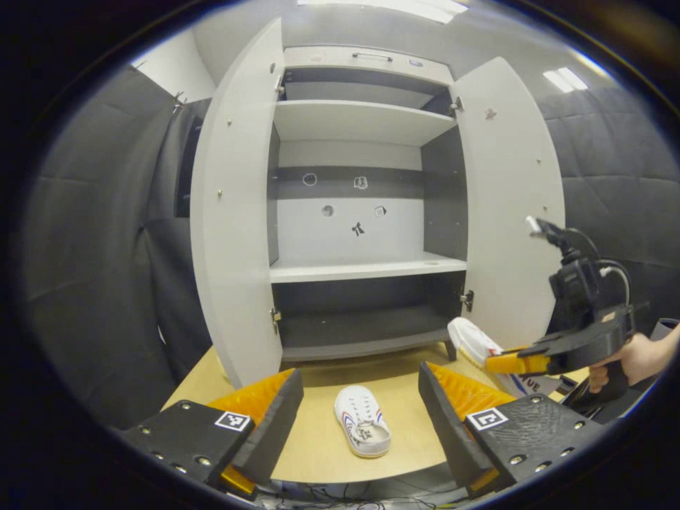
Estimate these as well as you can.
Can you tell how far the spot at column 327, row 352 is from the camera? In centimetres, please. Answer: Around 47.0 centimetres.
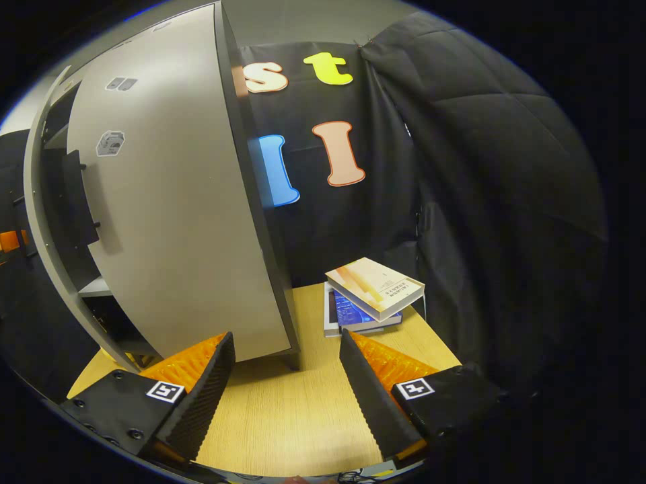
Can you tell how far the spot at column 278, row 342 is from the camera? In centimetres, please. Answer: Around 34.0 centimetres.
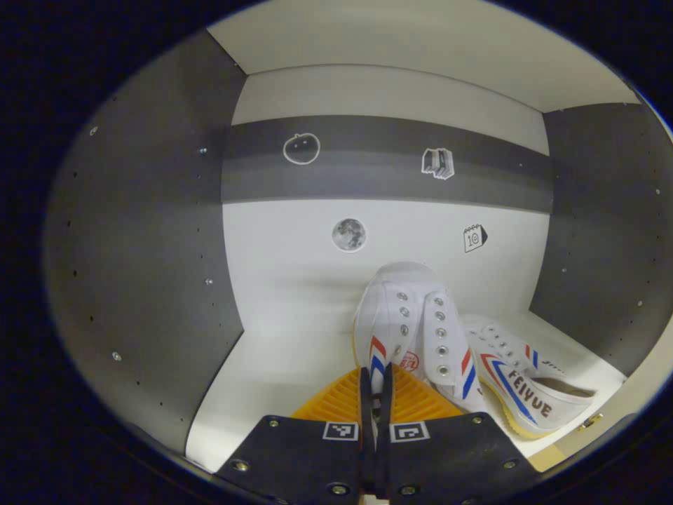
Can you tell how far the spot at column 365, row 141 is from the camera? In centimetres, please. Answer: Around 24.0 centimetres.
